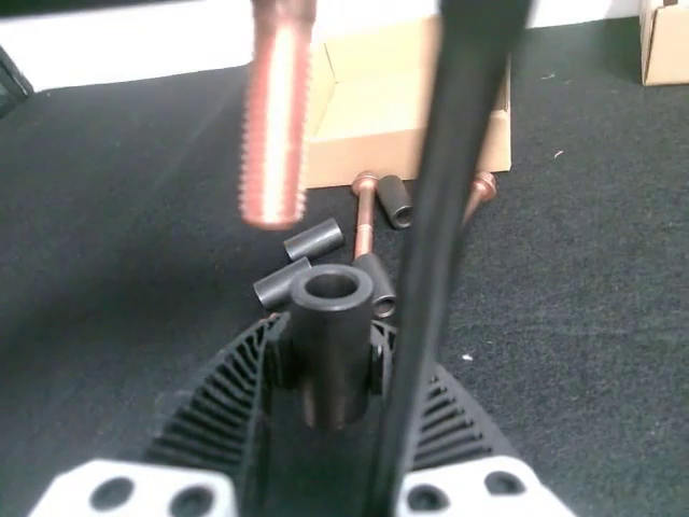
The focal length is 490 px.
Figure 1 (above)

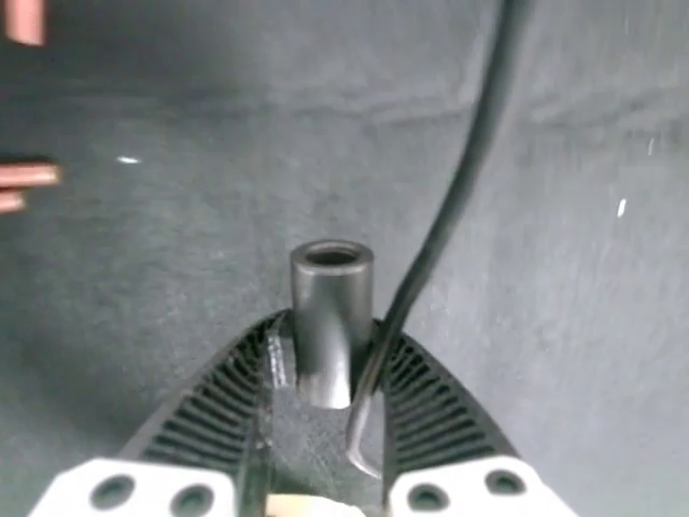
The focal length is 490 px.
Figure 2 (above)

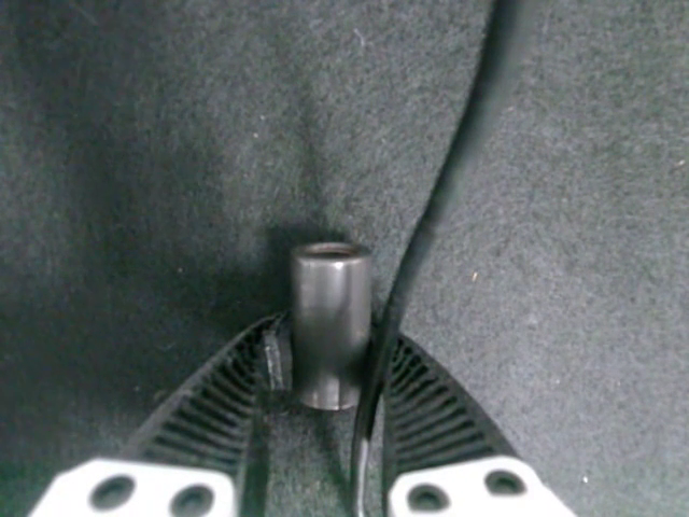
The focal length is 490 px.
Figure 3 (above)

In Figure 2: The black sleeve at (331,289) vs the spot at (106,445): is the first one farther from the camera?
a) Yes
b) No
b
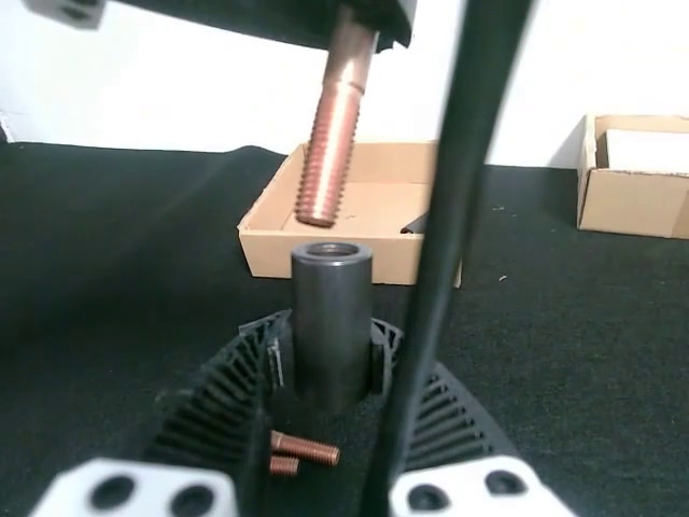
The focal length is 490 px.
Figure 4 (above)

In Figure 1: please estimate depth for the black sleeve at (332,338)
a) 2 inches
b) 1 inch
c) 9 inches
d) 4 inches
d
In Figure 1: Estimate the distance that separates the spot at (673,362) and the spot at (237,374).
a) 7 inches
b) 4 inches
a
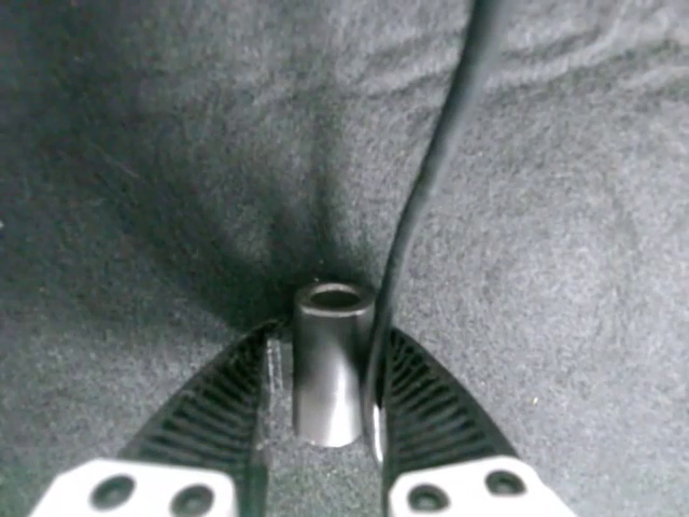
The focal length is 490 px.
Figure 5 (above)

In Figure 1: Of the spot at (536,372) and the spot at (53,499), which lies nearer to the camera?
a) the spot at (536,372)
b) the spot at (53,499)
b
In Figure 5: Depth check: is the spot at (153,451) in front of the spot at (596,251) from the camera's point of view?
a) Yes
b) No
a
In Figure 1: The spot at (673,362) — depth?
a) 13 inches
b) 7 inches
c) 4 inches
b
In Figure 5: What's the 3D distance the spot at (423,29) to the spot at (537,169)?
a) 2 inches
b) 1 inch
a
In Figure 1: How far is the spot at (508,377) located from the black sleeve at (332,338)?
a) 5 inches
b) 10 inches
a
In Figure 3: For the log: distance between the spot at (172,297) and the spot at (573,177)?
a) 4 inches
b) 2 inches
a
